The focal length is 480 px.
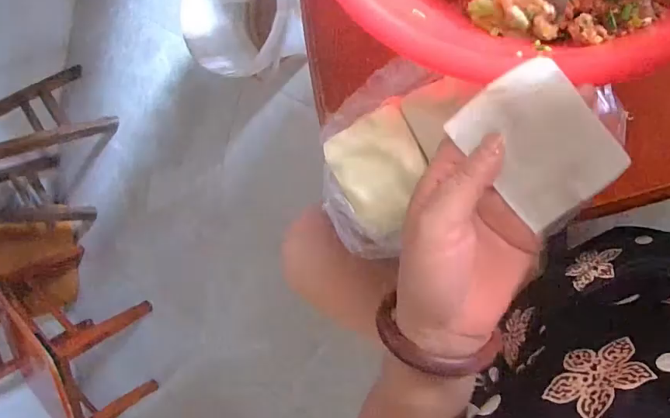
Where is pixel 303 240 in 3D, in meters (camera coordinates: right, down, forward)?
(-0.032, 0.031, 0.474)

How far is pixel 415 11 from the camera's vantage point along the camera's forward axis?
0.292 metres

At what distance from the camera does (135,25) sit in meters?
1.211

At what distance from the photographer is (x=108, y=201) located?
4.981ft

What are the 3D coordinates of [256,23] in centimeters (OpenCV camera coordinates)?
(-18.1, -37.5, 94.3)

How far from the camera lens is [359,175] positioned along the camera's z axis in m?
0.326

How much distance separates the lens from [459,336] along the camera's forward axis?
0.248 meters

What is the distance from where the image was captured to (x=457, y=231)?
222 mm

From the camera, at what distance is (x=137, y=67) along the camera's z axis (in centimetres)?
124.0

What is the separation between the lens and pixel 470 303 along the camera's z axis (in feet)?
0.808

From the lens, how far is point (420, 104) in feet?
0.975
